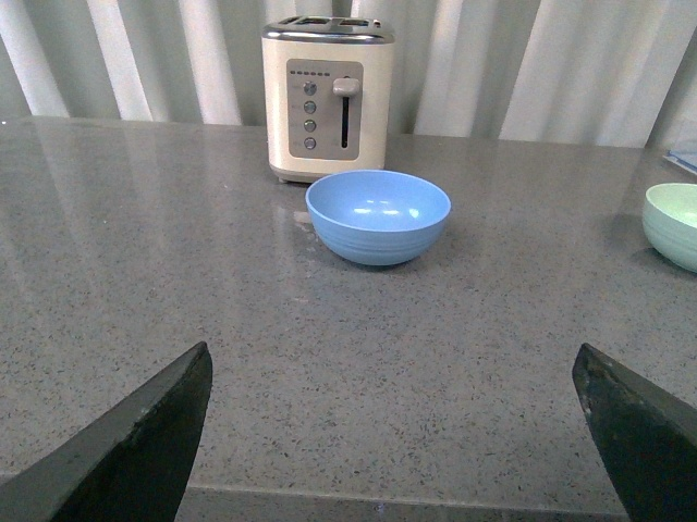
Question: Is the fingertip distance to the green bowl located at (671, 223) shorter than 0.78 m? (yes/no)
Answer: Yes.

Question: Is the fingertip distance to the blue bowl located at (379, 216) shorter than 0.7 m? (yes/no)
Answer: Yes.

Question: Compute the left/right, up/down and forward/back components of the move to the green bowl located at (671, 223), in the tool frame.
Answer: 0.287 m to the right, then 0.092 m down, then 0.283 m forward.

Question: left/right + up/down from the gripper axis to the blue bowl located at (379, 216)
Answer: 0.025 m to the right, then 0.116 m down.

